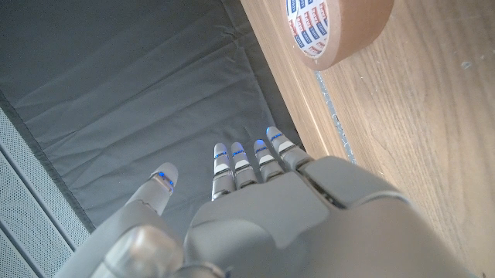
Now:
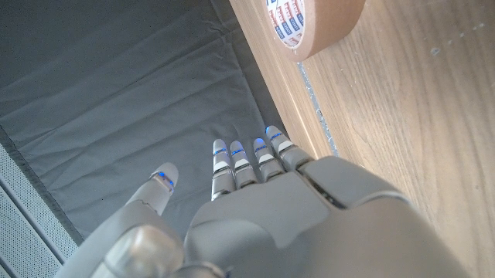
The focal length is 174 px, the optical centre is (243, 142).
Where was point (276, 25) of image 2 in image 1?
[296, 34]
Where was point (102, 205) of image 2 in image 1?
[119, 204]
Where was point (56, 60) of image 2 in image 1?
[78, 66]
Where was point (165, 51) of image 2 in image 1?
[179, 56]
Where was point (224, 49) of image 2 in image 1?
[237, 53]
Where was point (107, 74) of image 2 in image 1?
[124, 79]
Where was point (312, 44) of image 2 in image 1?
[335, 55]
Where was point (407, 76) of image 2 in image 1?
[433, 88]
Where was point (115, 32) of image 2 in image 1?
[133, 39]
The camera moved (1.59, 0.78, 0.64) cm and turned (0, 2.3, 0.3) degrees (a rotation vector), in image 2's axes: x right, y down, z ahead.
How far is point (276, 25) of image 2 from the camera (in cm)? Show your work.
Match in image 1: (296, 34)
Lens distortion: small, but non-square pixels can throw off triangulation
Estimated depth: about 21.3 cm
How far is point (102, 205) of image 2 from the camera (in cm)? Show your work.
Match in image 1: (119, 204)
Lens distortion: small, but non-square pixels can throw off triangulation
Estimated depth: about 59.6 cm
